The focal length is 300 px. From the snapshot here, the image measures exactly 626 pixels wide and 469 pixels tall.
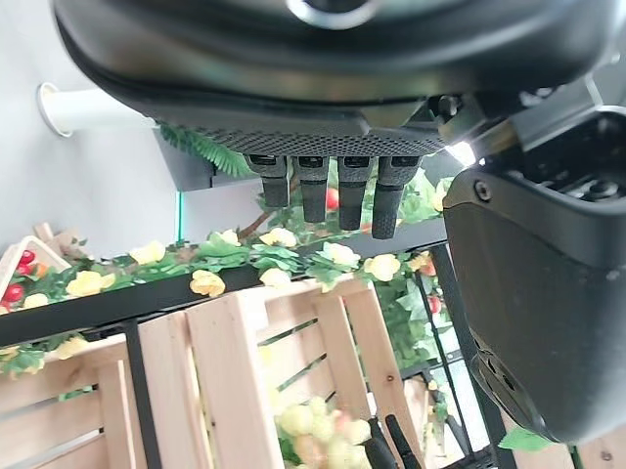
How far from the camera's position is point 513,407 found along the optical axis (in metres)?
0.097

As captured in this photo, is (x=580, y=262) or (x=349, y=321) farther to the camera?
(x=349, y=321)

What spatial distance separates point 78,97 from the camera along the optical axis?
4.244 feet

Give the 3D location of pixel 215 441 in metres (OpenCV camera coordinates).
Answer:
(-0.090, 0.160, 0.246)

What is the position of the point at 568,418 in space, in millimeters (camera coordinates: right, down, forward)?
(63, 45, 78)

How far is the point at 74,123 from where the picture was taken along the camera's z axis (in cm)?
131.0

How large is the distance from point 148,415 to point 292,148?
31.0cm

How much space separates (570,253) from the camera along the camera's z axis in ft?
0.183

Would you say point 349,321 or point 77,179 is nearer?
point 349,321

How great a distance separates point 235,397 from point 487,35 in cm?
26.8

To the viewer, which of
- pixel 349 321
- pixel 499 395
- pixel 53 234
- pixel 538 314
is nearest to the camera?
pixel 538 314

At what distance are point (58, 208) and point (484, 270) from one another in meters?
1.576

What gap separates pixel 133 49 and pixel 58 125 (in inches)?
68.19

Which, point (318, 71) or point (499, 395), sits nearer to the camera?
point (318, 71)

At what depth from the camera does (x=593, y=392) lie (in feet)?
0.232

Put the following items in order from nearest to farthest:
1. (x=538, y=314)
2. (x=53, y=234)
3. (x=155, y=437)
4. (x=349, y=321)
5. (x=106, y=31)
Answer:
(x=106, y=31)
(x=538, y=314)
(x=155, y=437)
(x=349, y=321)
(x=53, y=234)

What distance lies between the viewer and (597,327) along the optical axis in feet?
0.198

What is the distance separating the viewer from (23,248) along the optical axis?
93.7 centimetres

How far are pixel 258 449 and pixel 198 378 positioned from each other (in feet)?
0.255

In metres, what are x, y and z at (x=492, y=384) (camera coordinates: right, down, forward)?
(0.058, 0.049, 0.105)

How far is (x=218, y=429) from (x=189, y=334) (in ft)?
0.267

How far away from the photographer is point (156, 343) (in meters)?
0.281

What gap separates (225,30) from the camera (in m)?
0.043
